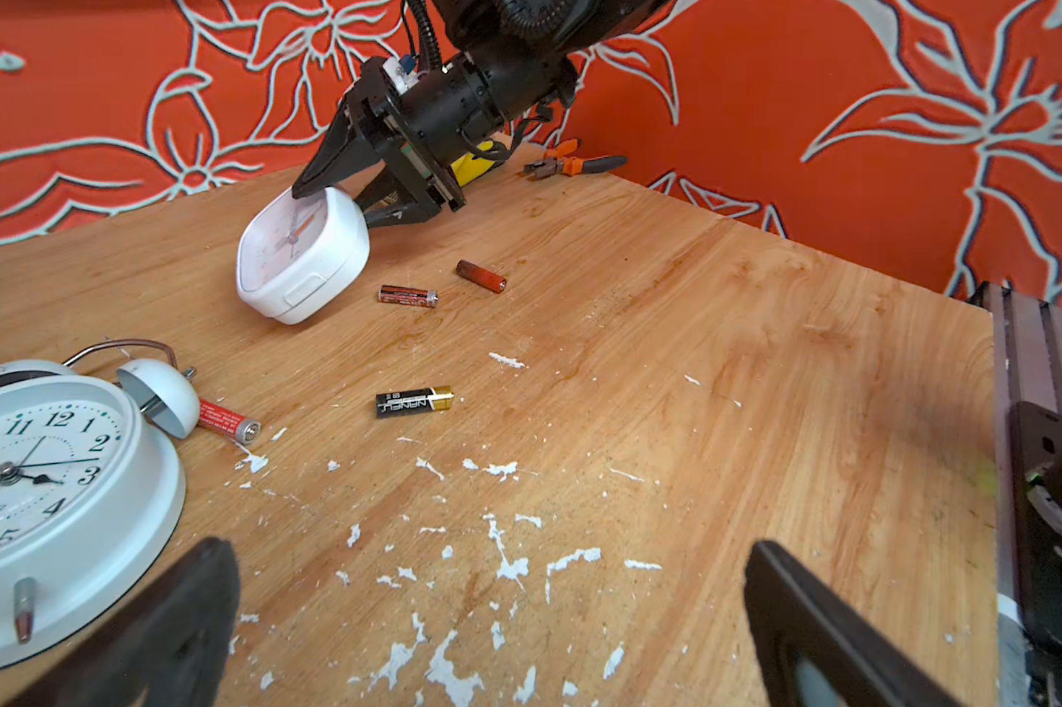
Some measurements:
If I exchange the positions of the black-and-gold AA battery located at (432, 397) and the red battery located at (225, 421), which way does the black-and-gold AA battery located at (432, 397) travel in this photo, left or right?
left
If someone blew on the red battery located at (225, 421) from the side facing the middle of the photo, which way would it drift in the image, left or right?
left
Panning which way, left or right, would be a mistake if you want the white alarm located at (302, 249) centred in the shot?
right
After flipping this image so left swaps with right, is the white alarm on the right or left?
right
